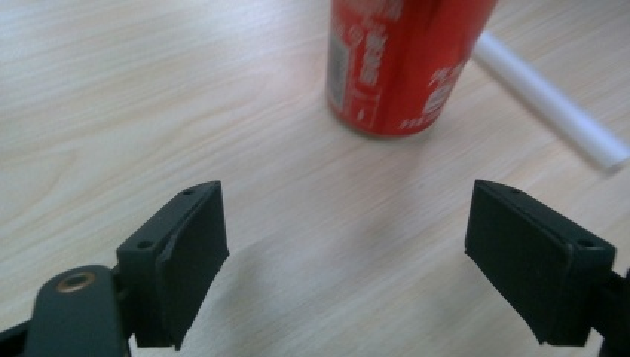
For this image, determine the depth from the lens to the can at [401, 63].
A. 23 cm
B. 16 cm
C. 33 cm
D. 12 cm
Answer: D. 12 cm
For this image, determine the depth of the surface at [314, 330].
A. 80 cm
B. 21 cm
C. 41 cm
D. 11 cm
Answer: D. 11 cm
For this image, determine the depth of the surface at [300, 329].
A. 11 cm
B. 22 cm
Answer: A. 11 cm
